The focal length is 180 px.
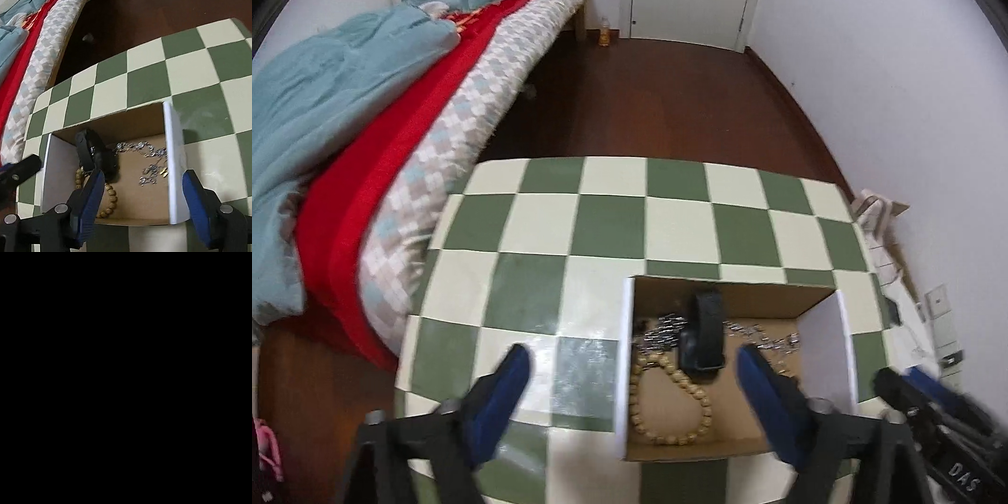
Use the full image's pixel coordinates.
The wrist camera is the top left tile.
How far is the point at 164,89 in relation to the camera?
26.9cm

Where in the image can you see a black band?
[93, 152]

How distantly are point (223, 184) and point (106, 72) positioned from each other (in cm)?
29.4

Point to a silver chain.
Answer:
(150,169)

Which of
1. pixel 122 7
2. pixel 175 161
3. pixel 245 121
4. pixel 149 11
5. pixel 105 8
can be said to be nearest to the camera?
pixel 175 161

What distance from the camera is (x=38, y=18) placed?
871 mm

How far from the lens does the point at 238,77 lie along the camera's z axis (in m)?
0.214

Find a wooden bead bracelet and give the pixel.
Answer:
(111,199)

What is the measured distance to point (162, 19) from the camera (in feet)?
3.484

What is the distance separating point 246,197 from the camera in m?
0.155

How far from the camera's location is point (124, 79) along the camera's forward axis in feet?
1.058

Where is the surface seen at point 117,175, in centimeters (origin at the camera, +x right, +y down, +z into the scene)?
(-1.3, 6.9, 24.7)

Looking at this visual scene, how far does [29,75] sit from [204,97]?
1.937 ft

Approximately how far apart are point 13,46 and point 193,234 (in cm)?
92.8

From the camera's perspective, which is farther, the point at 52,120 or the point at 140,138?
the point at 52,120

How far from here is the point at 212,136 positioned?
20.4 centimetres

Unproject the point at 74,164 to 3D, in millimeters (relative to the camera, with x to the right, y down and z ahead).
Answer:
(-83, 61, 276)

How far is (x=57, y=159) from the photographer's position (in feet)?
0.817

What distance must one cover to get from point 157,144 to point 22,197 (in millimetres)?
329

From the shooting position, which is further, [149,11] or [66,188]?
[149,11]
